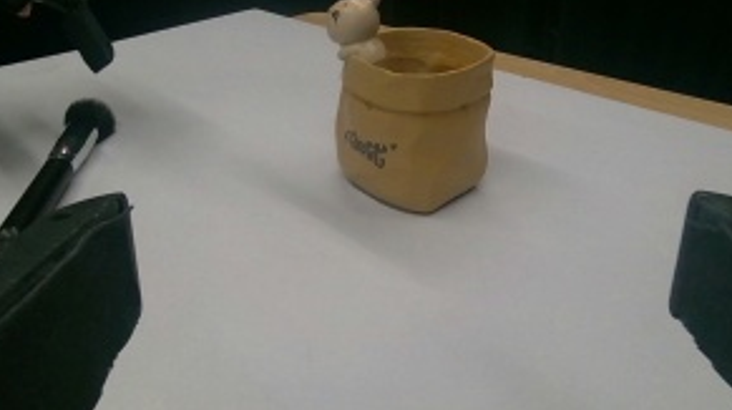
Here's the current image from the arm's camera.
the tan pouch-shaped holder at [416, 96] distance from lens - 253 mm
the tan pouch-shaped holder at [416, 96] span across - 76 mm
